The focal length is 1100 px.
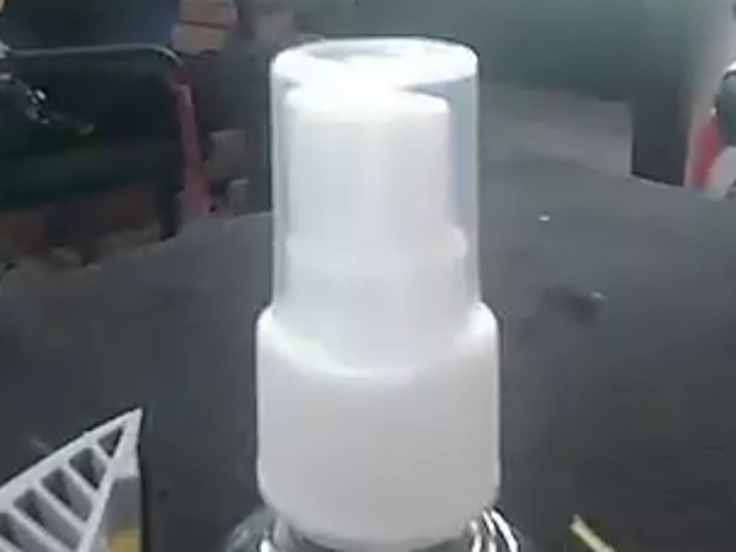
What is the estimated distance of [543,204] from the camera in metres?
0.464

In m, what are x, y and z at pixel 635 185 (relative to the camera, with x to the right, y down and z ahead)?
(0.115, -0.039, 0.486)

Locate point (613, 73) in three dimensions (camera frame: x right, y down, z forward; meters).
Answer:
(0.493, -0.409, 2.265)

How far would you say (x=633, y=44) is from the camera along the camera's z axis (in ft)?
7.301

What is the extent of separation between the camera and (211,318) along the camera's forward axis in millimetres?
366

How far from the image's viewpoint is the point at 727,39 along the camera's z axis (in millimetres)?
2422

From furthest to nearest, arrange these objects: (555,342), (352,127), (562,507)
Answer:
1. (555,342)
2. (562,507)
3. (352,127)

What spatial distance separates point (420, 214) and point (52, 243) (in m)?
2.363

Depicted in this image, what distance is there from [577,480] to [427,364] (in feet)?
0.646

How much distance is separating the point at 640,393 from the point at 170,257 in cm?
18.0

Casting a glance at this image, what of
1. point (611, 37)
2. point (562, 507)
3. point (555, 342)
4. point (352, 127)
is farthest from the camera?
point (611, 37)

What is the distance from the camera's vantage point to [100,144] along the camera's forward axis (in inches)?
73.28

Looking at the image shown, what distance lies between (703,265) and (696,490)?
144 millimetres

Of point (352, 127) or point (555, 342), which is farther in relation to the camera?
point (555, 342)

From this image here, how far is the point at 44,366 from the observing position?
0.336m

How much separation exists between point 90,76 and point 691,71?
1.271m

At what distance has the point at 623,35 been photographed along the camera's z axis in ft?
7.309

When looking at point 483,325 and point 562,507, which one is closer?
point 483,325

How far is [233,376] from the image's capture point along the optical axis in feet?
1.078

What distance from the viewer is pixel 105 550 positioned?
0.108 meters

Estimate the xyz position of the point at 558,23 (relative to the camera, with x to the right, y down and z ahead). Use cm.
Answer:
(38.1, -51.0, 224.6)

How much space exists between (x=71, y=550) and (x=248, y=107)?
6.186 ft
